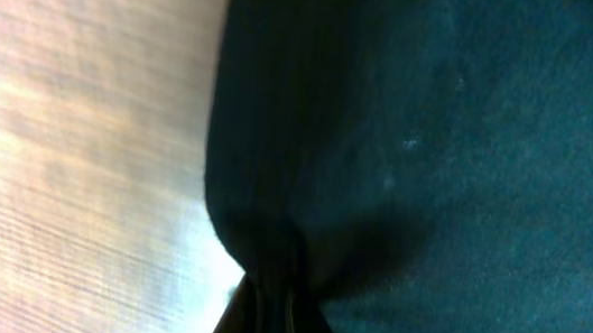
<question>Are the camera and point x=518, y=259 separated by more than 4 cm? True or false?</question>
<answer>true</answer>
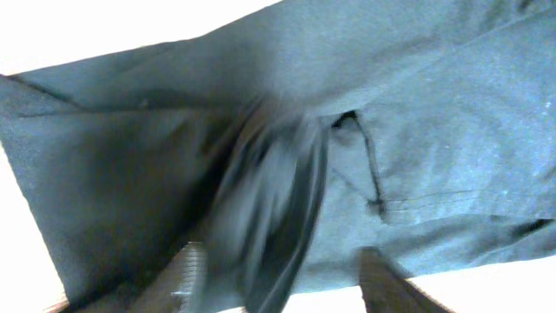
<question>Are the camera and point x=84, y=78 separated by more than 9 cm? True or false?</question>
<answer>true</answer>
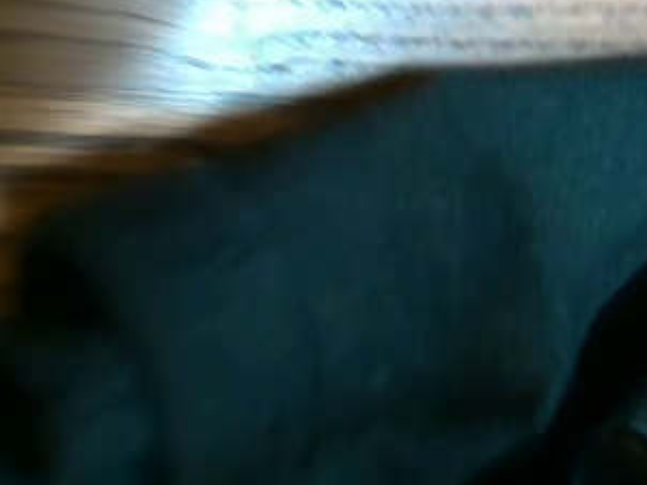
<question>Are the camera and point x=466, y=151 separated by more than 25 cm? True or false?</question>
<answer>false</answer>
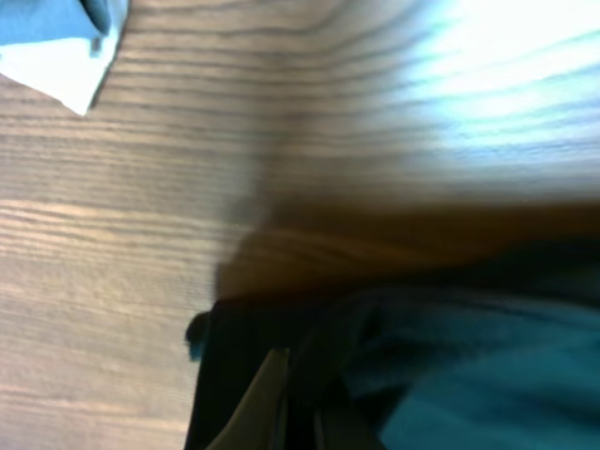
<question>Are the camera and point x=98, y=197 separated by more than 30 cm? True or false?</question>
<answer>false</answer>
